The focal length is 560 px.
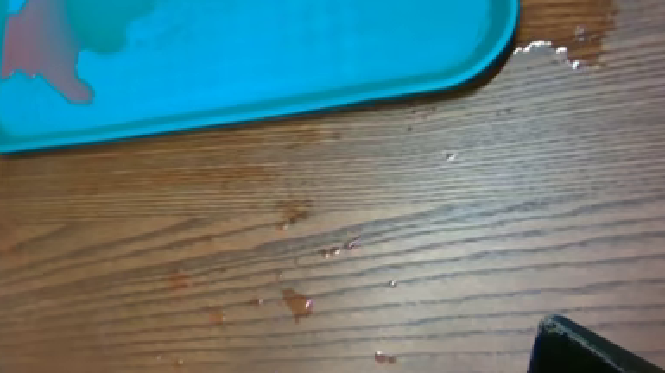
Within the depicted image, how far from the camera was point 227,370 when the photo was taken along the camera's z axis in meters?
0.34

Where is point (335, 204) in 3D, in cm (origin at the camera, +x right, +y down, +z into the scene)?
(0.1, 1.0, 33.6)

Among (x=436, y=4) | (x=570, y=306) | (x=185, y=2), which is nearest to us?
(x=570, y=306)

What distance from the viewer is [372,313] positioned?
32.0 cm

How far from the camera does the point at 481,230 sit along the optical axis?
0.31 meters

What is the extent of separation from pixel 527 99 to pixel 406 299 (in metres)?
0.13

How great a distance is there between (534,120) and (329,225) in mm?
126

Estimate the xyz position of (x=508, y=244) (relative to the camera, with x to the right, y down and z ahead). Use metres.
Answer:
(0.090, 0.029, 0.308)

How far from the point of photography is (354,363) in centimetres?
31.8

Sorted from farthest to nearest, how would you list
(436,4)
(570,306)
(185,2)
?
(185,2) > (436,4) > (570,306)

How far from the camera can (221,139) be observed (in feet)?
1.20

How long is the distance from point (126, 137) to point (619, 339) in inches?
12.06

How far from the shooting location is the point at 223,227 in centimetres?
35.3

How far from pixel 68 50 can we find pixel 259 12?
0.17 meters

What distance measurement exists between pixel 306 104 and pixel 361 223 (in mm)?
78

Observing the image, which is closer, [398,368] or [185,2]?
[398,368]

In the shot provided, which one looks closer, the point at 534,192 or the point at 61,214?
the point at 534,192

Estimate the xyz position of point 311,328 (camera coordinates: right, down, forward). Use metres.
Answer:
(-0.013, 0.080, 0.328)

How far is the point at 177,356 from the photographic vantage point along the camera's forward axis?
1.139ft

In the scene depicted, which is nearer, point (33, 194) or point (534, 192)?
point (534, 192)

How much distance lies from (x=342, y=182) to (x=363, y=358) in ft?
0.32

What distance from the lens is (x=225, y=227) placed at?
1.158 feet

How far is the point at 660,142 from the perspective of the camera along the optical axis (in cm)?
29.6
